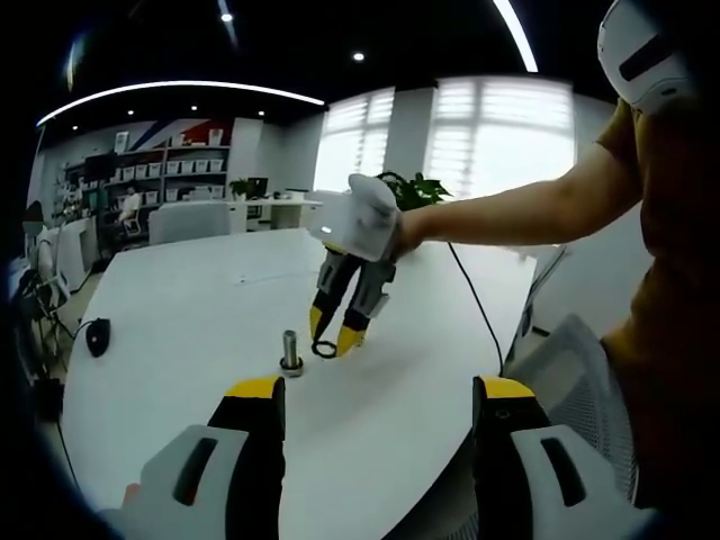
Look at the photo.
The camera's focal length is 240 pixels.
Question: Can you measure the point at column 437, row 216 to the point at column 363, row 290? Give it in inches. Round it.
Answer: Close to 5 inches.

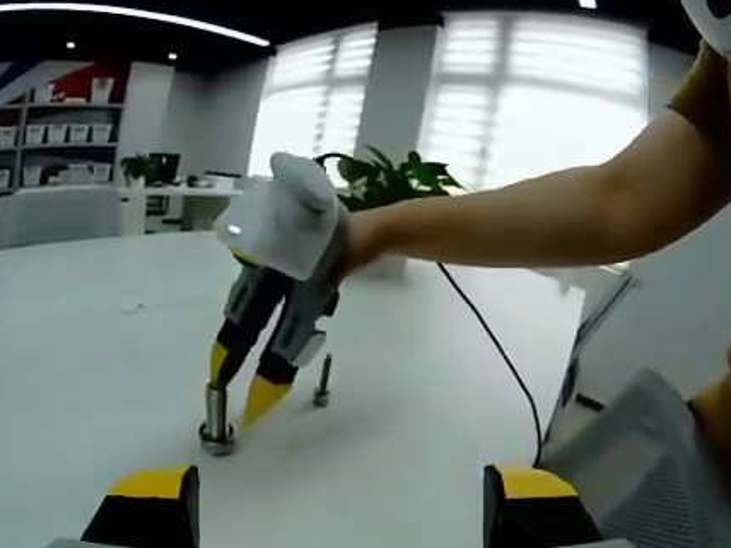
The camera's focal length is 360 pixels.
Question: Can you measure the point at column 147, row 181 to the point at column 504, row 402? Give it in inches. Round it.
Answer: Close to 137 inches.

